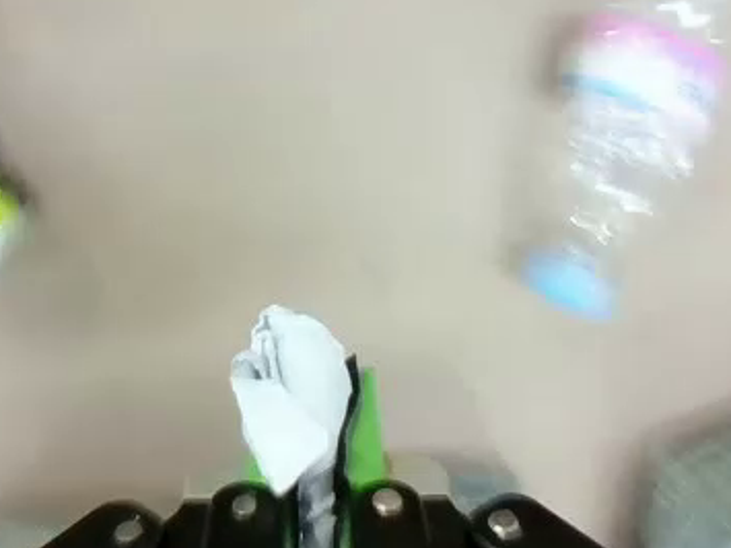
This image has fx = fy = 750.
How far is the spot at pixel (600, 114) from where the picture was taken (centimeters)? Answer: 27.5 centimeters
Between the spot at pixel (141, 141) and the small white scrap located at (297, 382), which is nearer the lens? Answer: The small white scrap located at (297, 382)
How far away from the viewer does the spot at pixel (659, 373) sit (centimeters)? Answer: 36.0 centimeters
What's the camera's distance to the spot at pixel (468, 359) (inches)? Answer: 13.3 inches
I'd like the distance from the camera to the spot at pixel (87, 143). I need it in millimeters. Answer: 285 millimeters
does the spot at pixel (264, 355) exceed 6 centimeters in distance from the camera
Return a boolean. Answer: True
